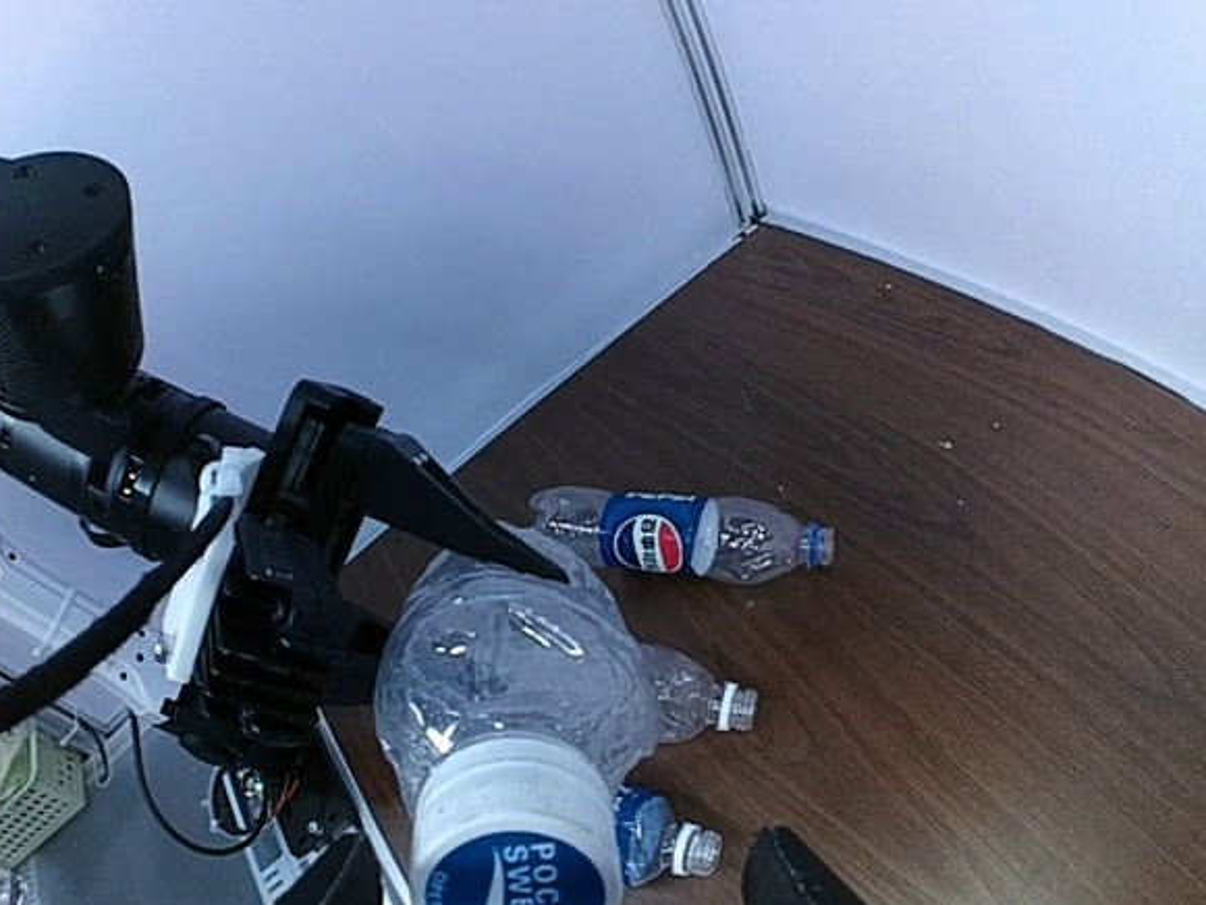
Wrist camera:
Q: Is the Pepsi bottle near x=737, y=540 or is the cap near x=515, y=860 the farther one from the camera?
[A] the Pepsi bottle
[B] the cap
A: A
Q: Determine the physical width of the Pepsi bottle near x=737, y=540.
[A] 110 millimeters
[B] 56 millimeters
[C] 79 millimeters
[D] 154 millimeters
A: B
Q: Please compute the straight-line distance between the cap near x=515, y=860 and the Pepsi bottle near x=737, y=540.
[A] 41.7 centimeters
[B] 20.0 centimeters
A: A
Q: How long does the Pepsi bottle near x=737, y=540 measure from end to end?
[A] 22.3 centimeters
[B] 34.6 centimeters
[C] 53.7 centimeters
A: A
